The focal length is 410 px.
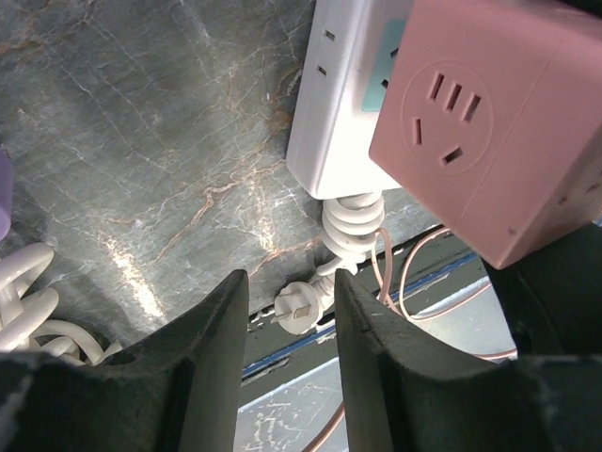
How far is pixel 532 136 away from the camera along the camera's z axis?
0.304 ft

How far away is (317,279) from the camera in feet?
0.896

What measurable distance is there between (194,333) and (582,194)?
10.5 cm

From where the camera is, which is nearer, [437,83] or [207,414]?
[207,414]

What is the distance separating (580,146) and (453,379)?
0.226 feet

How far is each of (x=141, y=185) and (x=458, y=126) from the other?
12.5 centimetres

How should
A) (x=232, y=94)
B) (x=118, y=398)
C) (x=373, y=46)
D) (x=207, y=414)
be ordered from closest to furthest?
(x=118, y=398) < (x=207, y=414) < (x=373, y=46) < (x=232, y=94)

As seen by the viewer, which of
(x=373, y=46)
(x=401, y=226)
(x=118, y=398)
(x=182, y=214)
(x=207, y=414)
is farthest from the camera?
(x=401, y=226)

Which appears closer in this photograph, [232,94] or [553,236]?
[553,236]

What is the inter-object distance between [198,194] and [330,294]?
118mm

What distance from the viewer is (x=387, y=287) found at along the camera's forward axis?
31.3 cm

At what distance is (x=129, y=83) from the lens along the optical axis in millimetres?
141

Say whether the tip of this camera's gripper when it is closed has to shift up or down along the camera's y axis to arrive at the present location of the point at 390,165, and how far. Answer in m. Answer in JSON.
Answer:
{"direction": "up", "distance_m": 0.039}

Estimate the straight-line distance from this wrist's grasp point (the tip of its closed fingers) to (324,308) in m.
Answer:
0.120

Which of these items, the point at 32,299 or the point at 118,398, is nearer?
the point at 118,398

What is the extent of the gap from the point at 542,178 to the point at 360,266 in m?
0.207

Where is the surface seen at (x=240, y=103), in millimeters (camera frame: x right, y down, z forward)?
(-25, -50, 166)

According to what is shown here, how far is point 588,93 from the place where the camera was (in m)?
0.082

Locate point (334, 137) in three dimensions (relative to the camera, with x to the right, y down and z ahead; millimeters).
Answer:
(13, -34, 160)

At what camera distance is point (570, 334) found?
4.12 inches

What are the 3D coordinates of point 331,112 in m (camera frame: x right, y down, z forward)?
(0.011, -0.043, 0.153)

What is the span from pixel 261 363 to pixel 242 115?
211mm

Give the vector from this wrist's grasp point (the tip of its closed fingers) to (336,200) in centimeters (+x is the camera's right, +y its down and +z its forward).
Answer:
(2.2, -3.2, 6.0)

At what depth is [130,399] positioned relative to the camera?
4.5 cm

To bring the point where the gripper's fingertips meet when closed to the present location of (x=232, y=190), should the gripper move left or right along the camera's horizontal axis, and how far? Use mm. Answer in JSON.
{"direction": "left", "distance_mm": 29}

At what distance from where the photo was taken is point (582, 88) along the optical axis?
0.269 feet

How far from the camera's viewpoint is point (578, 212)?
11.7 cm
